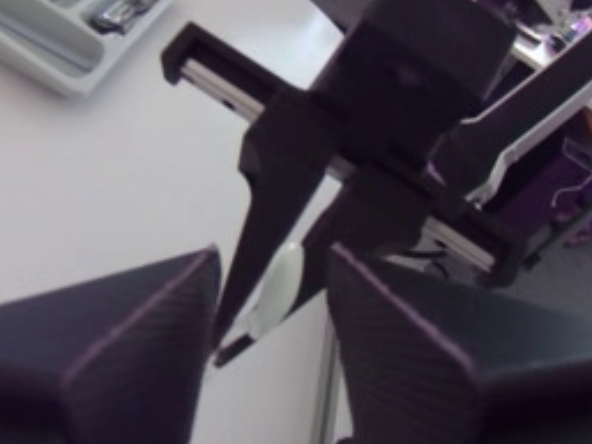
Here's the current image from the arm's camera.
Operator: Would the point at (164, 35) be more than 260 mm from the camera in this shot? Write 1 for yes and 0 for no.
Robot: 1
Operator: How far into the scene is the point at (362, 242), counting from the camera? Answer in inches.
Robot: 7 in.
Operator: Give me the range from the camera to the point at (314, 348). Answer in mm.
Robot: 452 mm.
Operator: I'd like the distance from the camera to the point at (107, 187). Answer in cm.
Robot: 44 cm.
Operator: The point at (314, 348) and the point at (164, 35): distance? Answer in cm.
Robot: 41 cm.
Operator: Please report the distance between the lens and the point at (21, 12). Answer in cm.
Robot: 48 cm.
